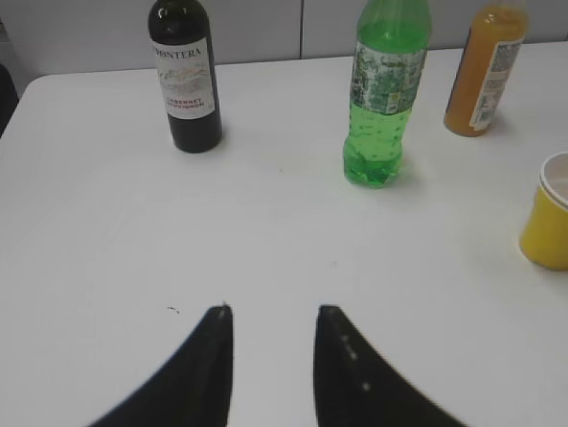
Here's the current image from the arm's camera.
Advance the TCP 20 in along its approach direction: would it remain short of the small yellow tapered paper cup at (547, 216)? Answer in JSON.
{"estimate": false}
Q: lateral offset of the small yellow tapered paper cup at (547, 216) from the end effector's fingertips. In inches, please. A rough figure will do. Answer in JSON. Use signs: + is right.
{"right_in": 9}
